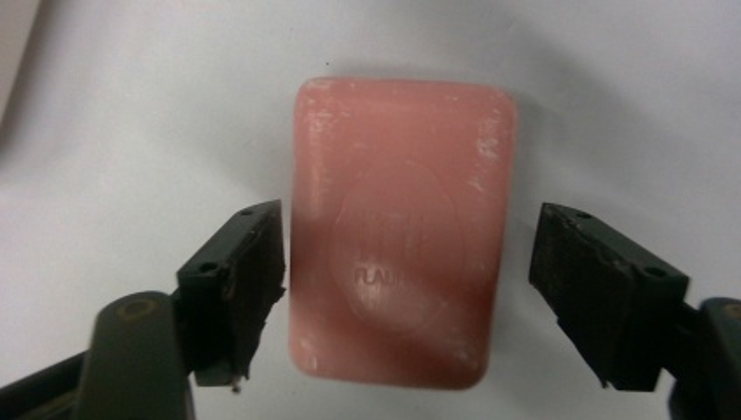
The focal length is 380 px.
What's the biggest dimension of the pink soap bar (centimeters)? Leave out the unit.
7.5
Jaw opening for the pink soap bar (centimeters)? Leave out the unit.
5.1
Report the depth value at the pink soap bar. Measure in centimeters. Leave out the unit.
8.6
